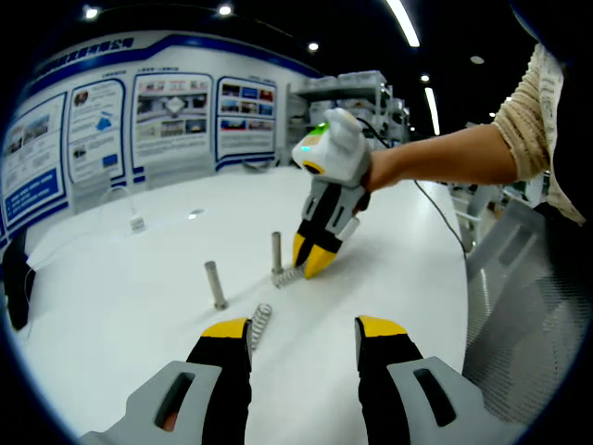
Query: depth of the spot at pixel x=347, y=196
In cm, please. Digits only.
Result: 22.3
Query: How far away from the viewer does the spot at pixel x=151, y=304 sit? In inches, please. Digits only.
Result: 6.9
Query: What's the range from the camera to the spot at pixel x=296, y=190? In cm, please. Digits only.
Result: 70.6
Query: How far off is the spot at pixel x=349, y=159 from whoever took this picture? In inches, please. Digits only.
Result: 7.5
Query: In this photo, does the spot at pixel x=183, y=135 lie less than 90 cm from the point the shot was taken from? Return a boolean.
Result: False
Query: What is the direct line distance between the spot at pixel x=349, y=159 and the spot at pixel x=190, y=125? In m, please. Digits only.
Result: 2.188
